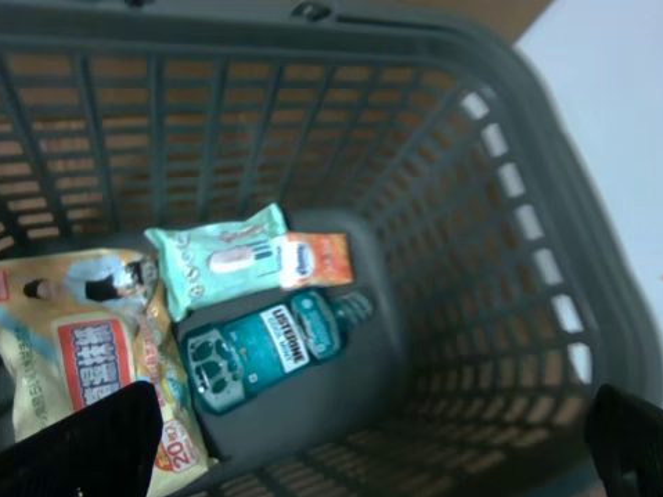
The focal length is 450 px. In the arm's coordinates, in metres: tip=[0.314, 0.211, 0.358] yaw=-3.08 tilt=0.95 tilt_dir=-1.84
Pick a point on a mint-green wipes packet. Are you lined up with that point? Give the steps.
Mint-green wipes packet: pixel (224, 259)
Spot straight below the gripper: (203, 436)
Gap right in the image ≈ -0.006 m (measured parallel to the ground, though from here the point appears right of the landing spot)
Gap up in the image ≈ 0.149 m
Image right, in the arm's axes = (cos(yaw), sin(yaw)) = (cos(-3.08), sin(-3.08)) = (-0.998, -0.062)
Image up, in the arm's axes = (-sin(yaw), cos(yaw)) = (0.062, -0.998)
Move = gap right × image right + gap up × image up = -0.006 × (-0.998, -0.062) + 0.149 × (0.062, -0.998) = (0.015, -0.148) m
New position = tip + move = (0.314, 0.211) + (0.015, -0.148) = (0.329, 0.063) m
Length of the move = √(0.015² + (-0.148)²) = 0.149 m
Lined up (within 0.02 m)? 0.149 ≥ 0.02, so no
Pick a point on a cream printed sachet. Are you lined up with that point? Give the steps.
Cream printed sachet: pixel (78, 352)
Spot straight below the gripper: (203, 436)
Gap right in the image ≈ -0.098 m
Gap up in the image ≈ 0.053 m
Image right, in the arm's axes = (cos(yaw), sin(yaw)) = (cos(-3.08), sin(-3.08)) = (-0.998, -0.062)
Image up, in the arm's axes = (-sin(yaw), cos(yaw)) = (0.062, -0.998)
Move = gap right × image right + gap up × image up = -0.098 × (-0.998, -0.062) + 0.053 × (0.062, -0.998) = (0.101, -0.047) m
New position = tip + move = (0.314, 0.211) + (0.101, -0.047) = (0.415, 0.164) m
Length of the move = √(0.101² + (-0.047)²) = 0.111 m
Lined up (within 0.02 m)? 0.111 ≥ 0.02, so no
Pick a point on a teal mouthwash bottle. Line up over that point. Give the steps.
Teal mouthwash bottle: pixel (271, 345)
Spot straight below the gripper: (203, 436)
Gap right in the image ≈ 0.044 m
Gap up in the image ≈ 0.074 m
Image right, in the arm's axes = (cos(yaw), sin(yaw)) = (cos(-3.08), sin(-3.08)) = (-0.998, -0.062)
Image up, in the arm's axes = (-sin(yaw), cos(yaw)) = (0.062, -0.998)
Move = gap right × image right + gap up × image up = 0.044 × (-0.998, -0.062) + 0.074 × (0.062, -0.998) = (-0.039, -0.077) m
New position = tip + move = (0.314, 0.211) + (-0.039, -0.077) = (0.275, 0.134) m
Length of the move = √((-0.039)² + (-0.077)²) = 0.086 m
Already lined up (within 0.02 m)? 0.086 ≥ 0.02, so no
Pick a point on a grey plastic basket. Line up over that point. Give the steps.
Grey plastic basket: pixel (576, 277)
Spot straight below the gripper: (203, 436)
Gap right in the image ≈ 0.203 m
Gap up in the image ≈ 0.100 m
Image right, in the arm's axes = (cos(yaw), sin(yaw)) = (cos(-3.08), sin(-3.08)) = (-0.998, -0.062)
Image up, in the arm's axes = (-sin(yaw), cos(yaw)) = (0.062, -0.998)
Move = gap right × image right + gap up × image up = 0.203 × (-0.998, -0.062) + 0.100 × (0.062, -0.998) = (-0.196, -0.112) m
New position = tip + move = (0.314, 0.211) + (-0.196, -0.112) = (0.118, 0.099) m
Length of the move = √((-0.196)² + (-0.112)²) = 0.226 m
Already lined up (within 0.02 m)? 0.226 ≥ 0.02, so no
